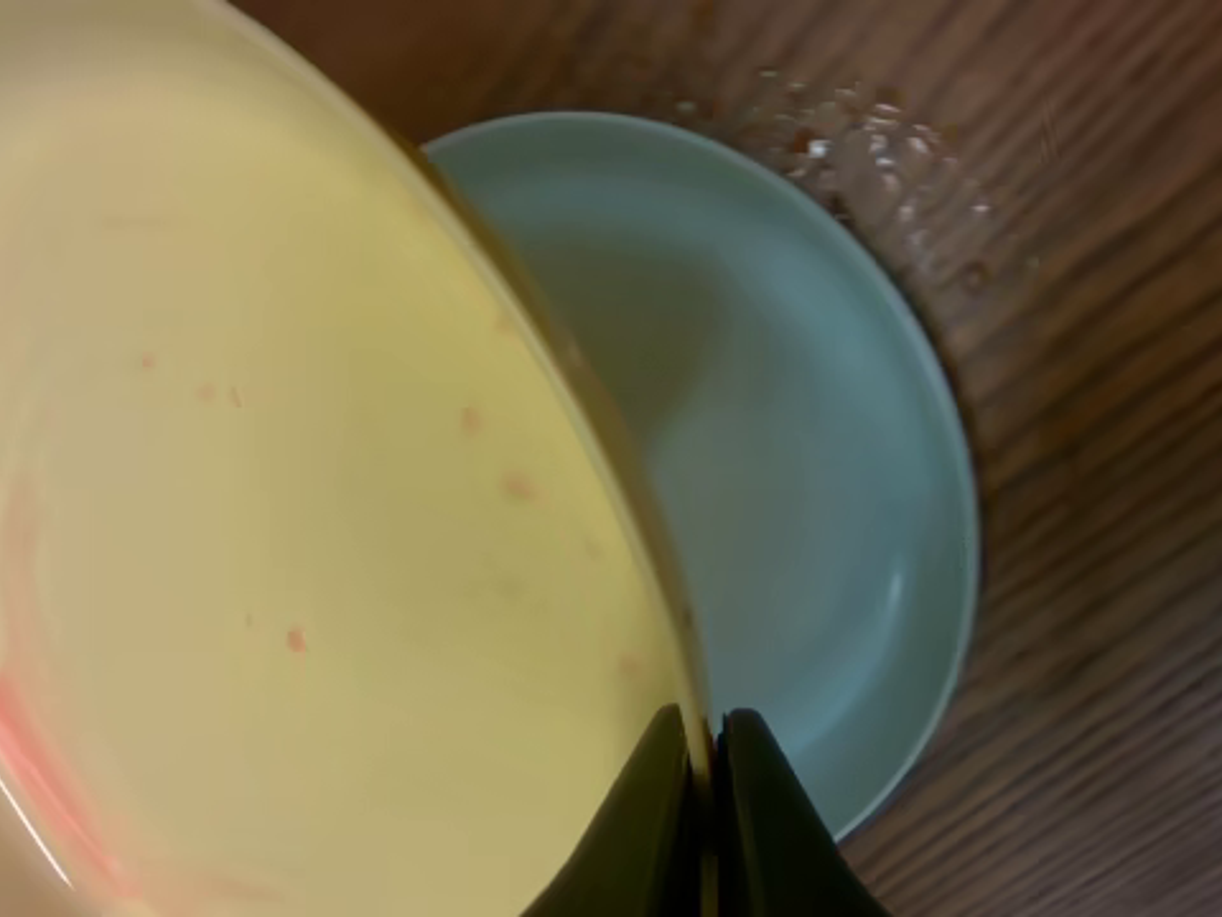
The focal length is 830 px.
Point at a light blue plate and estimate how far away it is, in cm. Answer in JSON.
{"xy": [787, 436], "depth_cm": 19.1}
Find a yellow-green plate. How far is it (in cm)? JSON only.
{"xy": [232, 510], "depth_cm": 12.8}
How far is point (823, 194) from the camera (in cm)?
18.2
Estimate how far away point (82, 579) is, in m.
0.139
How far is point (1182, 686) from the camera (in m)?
0.176
